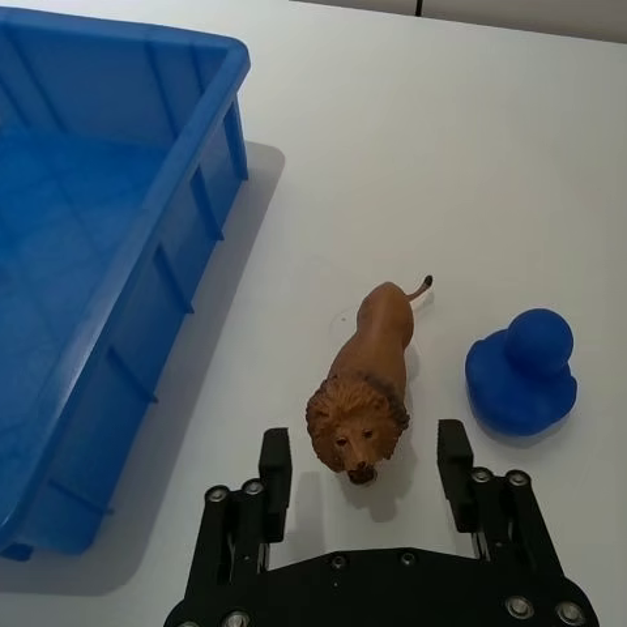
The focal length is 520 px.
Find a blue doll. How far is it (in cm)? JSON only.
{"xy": [525, 374], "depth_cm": 20.4}
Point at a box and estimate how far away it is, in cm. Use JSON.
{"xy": [226, 59], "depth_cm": 23.9}
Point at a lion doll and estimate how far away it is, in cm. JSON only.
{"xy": [370, 379], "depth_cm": 16.7}
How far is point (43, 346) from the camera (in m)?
0.23
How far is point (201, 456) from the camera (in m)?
0.21
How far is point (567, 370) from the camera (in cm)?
21.0
